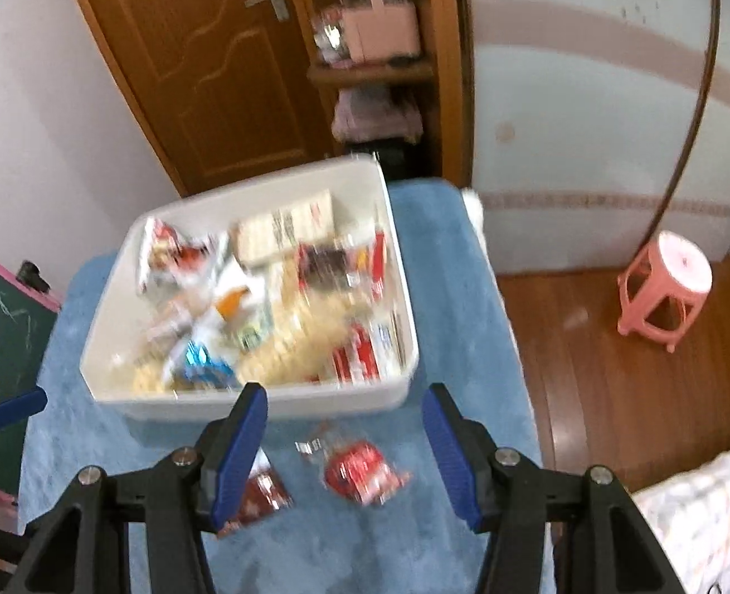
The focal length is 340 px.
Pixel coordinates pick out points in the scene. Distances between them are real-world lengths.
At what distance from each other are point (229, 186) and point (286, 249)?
1.41 m

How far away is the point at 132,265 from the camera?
1.109ft

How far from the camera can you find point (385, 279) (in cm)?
30.1

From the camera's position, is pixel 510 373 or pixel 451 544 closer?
pixel 451 544

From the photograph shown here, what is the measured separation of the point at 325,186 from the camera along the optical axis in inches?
13.98

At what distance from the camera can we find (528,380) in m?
0.92

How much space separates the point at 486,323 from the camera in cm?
30.4

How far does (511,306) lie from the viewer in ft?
3.48

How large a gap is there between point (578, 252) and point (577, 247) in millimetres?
30

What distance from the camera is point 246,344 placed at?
305 millimetres

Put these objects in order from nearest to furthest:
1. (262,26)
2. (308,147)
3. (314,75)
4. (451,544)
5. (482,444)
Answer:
(482,444) < (451,544) < (314,75) < (262,26) < (308,147)

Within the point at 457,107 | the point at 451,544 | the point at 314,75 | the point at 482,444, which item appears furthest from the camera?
the point at 314,75

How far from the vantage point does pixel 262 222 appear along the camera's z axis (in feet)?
1.23

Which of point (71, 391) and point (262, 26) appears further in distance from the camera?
point (262, 26)

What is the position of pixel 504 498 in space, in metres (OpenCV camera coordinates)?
(0.034, 0.048, 0.067)

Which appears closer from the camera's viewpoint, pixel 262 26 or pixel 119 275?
pixel 119 275

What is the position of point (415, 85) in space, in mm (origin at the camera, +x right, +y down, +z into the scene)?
(161, -636, 879)

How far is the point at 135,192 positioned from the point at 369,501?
1513 mm

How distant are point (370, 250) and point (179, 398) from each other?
210 millimetres

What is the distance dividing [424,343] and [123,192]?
1.42m

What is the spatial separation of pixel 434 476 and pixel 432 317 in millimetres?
144

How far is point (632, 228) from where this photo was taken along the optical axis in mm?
893

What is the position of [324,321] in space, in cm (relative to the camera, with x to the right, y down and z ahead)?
(-3.0, 1.8, 24.9)
